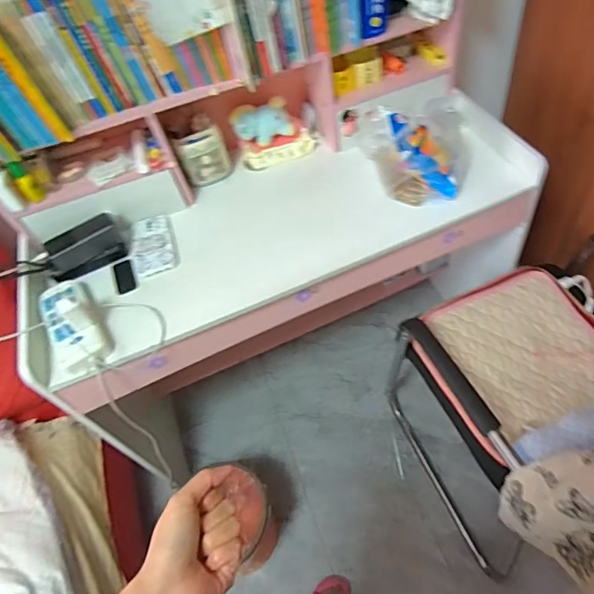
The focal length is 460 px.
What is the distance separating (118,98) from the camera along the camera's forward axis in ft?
2.762

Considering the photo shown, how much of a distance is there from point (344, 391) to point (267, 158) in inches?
31.18

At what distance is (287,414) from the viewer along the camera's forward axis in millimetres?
1512

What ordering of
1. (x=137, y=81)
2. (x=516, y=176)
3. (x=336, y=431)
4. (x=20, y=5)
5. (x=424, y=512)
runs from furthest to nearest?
(x=336, y=431) > (x=424, y=512) > (x=516, y=176) > (x=137, y=81) > (x=20, y=5)

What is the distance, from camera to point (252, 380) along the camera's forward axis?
5.142 feet

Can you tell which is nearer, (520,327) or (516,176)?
(516,176)

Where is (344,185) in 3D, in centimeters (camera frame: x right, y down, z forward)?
(12.0, -26.5, 105.4)

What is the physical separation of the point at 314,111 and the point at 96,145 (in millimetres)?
485

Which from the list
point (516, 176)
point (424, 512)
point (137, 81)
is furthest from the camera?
point (424, 512)

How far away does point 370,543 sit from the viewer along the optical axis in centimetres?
124.6

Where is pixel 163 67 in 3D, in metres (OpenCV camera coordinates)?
(-0.232, -0.413, 0.819)

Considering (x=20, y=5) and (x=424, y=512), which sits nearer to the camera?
(x=20, y=5)

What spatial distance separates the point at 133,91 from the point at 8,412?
755 mm

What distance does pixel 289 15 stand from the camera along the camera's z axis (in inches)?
31.08

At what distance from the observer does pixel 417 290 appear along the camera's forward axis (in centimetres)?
156.4

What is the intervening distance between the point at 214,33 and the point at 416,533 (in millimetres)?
1259

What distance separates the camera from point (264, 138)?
3.485 feet

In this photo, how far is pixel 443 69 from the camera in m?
0.993

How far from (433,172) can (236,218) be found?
44.5cm

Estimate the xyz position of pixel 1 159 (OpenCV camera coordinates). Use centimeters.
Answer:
(-49.1, -23.9, 82.5)

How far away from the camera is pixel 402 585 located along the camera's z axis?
1180mm

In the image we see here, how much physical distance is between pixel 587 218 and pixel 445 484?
2.737 feet

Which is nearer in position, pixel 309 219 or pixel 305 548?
pixel 309 219
